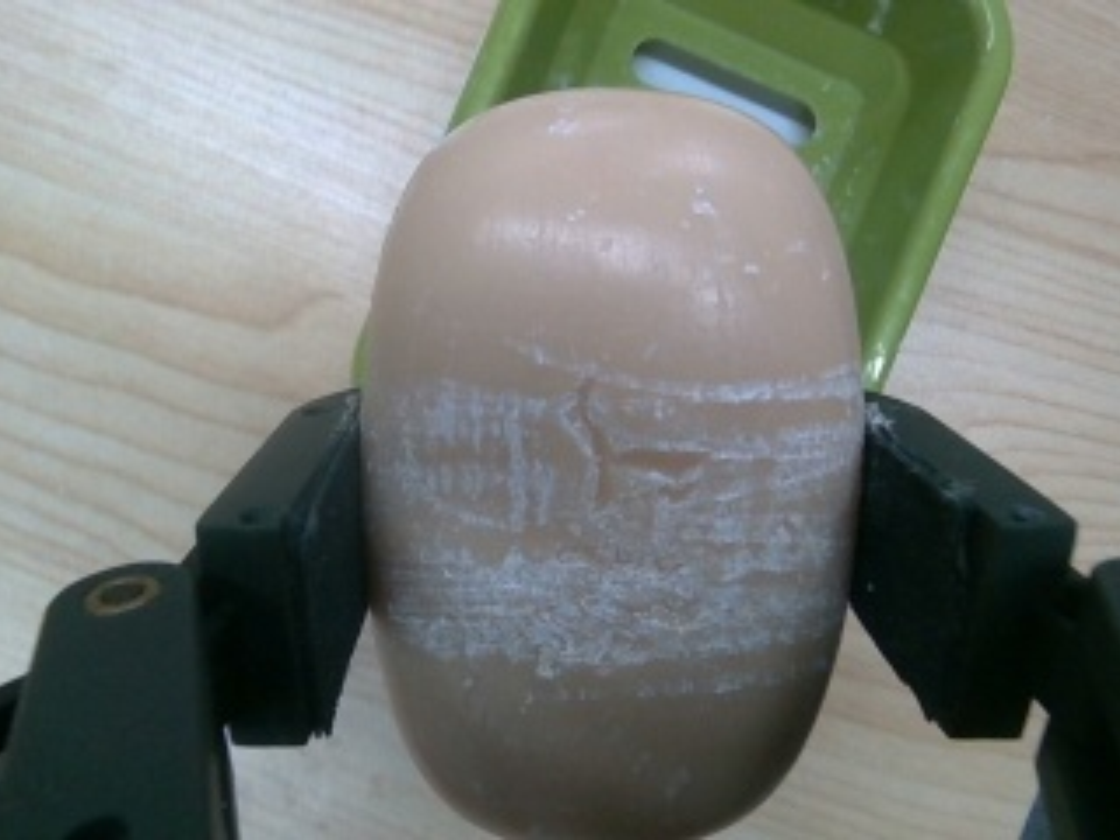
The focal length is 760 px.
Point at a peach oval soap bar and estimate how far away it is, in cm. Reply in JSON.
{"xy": [614, 421], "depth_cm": 6.4}
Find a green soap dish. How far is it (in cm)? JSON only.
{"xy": [873, 78], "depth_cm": 15.8}
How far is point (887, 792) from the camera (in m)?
0.180
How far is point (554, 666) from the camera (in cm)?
7.2
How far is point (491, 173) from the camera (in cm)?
6.8
